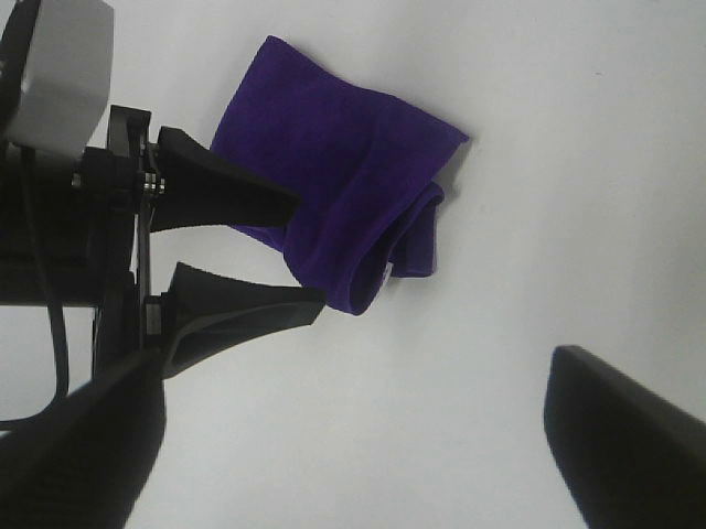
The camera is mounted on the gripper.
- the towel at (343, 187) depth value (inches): 15.2
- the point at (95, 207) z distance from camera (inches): 8.7
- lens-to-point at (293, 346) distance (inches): 15.8
